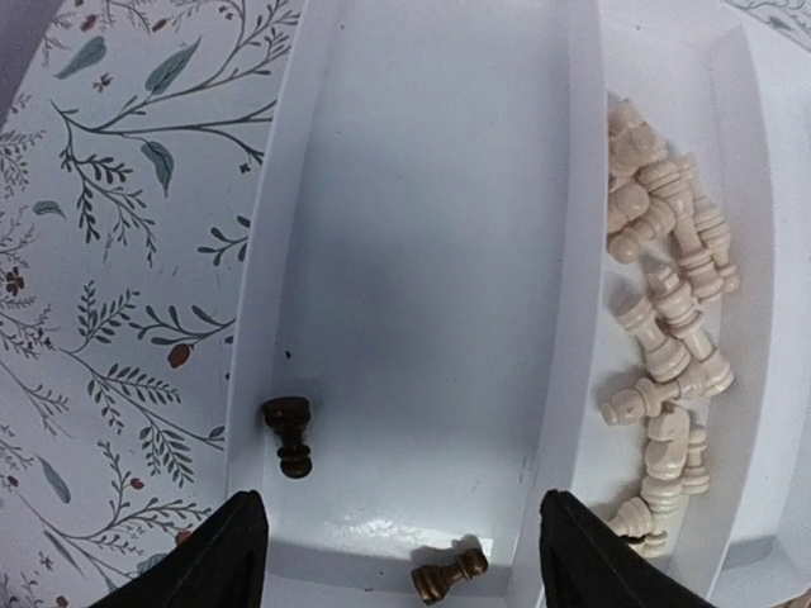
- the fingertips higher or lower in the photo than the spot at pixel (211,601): higher
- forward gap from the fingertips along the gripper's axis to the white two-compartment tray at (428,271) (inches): 3
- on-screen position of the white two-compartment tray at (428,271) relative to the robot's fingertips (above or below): above
